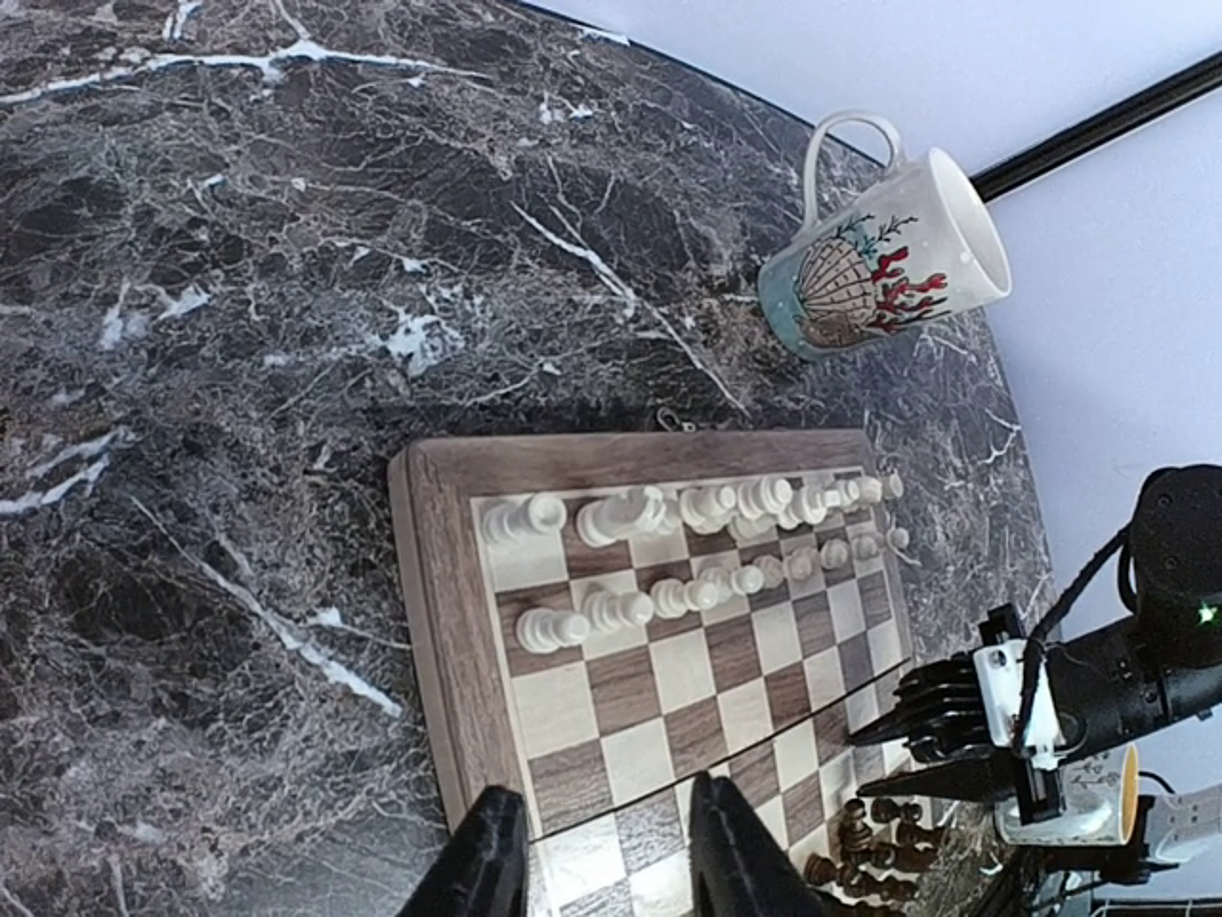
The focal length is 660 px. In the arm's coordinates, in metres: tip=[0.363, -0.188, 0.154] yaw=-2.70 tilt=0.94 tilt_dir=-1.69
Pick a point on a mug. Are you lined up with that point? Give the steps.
Mug: pixel (909, 256)
Going straight down, the gripper lands at: (363, 735)
Gap right in the picture ~ 0.219 m
Gap up in the picture ~ 0.220 m
Picture right, in the arm's axes = (cos(yaw), sin(yaw)) = (cos(-2.70), sin(-2.70)) = (-0.904, -0.427)
Picture up, in the arm's axes = (-sin(yaw), cos(yaw)) = (0.427, -0.904)
Move = gap right * picture right + gap up * picture up = 0.219 * (-0.904, -0.427) + 0.220 * (0.427, -0.904) = (-0.104, -0.292) m
Goal = tip + move = (0.363, -0.188) + (-0.104, -0.292) = (0.259, -0.480) m
Distance to move = sqrt((-0.104)**2 + (-0.292)**2) = 0.310 m
Lined up (within 0.02 m)? 0.310 >= 0.02, so no
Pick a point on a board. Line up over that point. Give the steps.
Board: pixel (600, 730)
Going straight down, the gripper lands at: (363, 735)
Gap right in the picture ~ 0.081 m
Gap up in the picture ~ 0.003 m
Picture right, in the arm's axes = (cos(yaw), sin(yaw)) = (cos(-2.70), sin(-2.70)) = (-0.904, -0.427)
Picture up, in the arm's axes = (-sin(yaw), cos(yaw)) = (0.427, -0.904)
Move = gap right * picture right + gap up * picture up = 0.081 * (-0.904, -0.427) + 0.003 * (0.427, -0.904) = (-0.072, -0.037) m
Goal = tip + move = (0.363, -0.188) + (-0.072, -0.037) = (0.291, -0.225) m
Distance to move = sqrt((-0.072)**2 + (-0.037)**2) = 0.081 m
Already lined up (within 0.02 m)? 0.081 >= 0.02, so no
